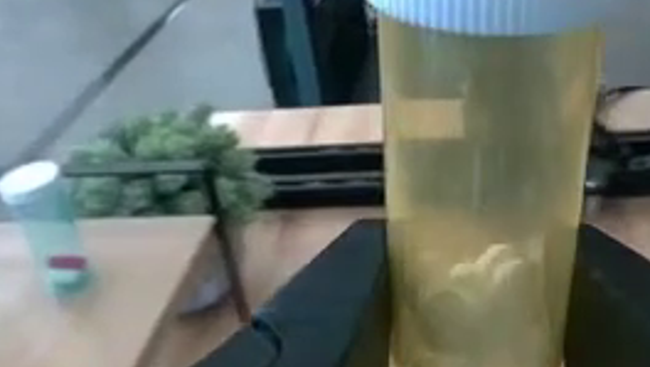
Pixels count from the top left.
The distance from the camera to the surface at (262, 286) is 620 millimeters.
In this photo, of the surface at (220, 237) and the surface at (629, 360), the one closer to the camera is the surface at (629, 360).
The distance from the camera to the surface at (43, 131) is 2966 millimeters.
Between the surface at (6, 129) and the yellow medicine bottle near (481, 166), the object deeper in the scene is the surface at (6, 129).
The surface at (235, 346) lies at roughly 72 millimeters from the camera.
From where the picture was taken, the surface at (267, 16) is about 2141 millimeters away.
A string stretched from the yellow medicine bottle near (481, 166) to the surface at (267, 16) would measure 2113 millimeters.
